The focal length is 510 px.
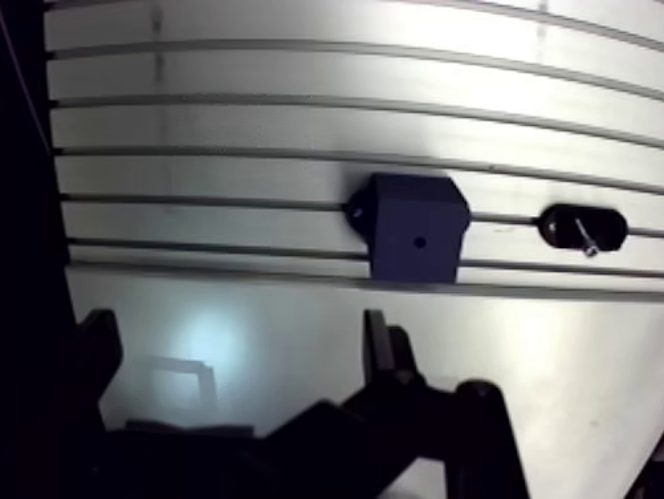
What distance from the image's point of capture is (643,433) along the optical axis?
596 mm

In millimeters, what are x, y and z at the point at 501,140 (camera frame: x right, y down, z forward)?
(158, -102, 447)

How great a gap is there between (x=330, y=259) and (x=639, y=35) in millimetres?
387

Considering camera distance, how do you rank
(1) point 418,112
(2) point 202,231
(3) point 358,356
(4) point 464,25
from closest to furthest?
(4) point 464,25 < (1) point 418,112 < (2) point 202,231 < (3) point 358,356

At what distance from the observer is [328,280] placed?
20.09 inches

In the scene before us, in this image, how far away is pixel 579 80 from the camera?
424 millimetres

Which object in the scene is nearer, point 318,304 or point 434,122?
point 434,122

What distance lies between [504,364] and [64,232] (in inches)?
20.24

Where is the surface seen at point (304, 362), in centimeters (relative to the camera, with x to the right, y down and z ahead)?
(-3.0, 12.4, 54.7)

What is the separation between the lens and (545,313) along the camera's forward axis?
1.689 feet

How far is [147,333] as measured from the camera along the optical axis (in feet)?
1.753

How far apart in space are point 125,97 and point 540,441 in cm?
63.7

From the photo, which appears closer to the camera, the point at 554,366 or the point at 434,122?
the point at 434,122

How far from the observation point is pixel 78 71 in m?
0.423

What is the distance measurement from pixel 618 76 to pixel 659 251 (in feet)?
0.686

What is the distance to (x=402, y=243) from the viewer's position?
418 millimetres

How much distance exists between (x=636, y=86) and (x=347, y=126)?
29.6 centimetres

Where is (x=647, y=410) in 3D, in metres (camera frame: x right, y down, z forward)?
(0.437, 0.219, 0.578)

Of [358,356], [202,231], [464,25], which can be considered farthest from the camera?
[358,356]

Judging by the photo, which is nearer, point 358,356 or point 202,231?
point 202,231

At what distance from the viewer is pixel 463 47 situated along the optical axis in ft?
1.352

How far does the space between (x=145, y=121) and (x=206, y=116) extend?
0.200ft

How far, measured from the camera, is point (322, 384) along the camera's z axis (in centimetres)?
56.3
